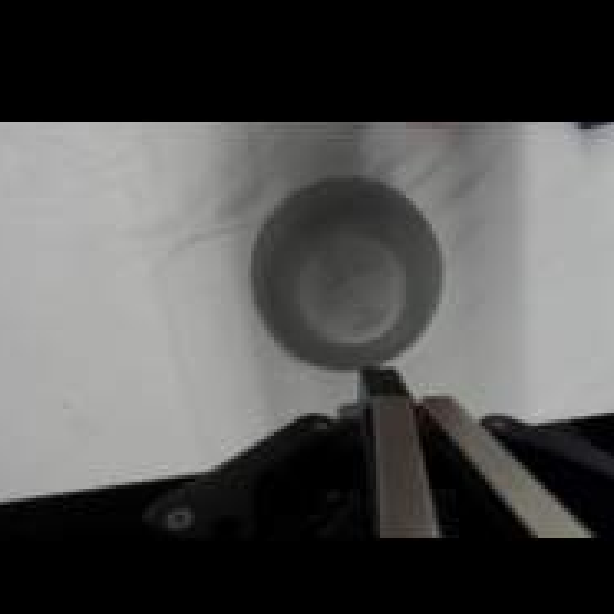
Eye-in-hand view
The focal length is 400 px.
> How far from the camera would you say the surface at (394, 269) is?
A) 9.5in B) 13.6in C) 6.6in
B
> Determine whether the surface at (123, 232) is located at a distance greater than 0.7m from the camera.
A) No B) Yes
A
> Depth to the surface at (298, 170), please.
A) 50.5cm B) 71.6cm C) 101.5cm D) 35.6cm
D
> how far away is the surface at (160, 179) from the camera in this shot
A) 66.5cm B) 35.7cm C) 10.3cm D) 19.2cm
B
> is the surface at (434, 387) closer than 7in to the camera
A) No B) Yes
A
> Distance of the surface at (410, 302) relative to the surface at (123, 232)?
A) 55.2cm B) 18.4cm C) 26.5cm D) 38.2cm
C
